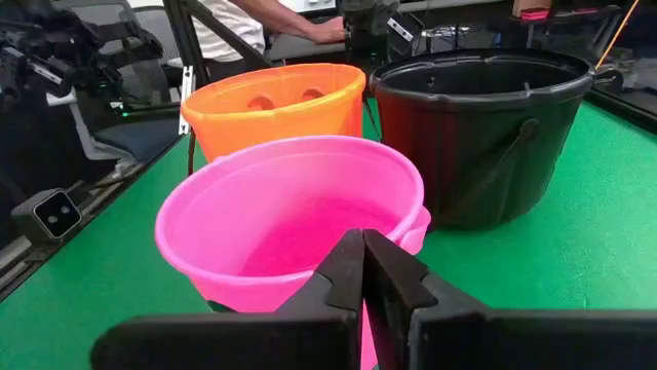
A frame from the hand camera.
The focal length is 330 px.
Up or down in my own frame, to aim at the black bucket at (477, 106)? Up
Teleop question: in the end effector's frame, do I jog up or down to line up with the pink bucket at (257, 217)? Down
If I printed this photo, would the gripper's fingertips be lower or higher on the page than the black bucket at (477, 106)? Lower
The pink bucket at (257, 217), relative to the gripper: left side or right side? Left
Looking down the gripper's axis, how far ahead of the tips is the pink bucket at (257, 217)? 139 mm
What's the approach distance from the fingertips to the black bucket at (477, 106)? 136 mm
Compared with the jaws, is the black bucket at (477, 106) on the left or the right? Right
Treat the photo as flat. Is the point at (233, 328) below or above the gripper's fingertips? Below
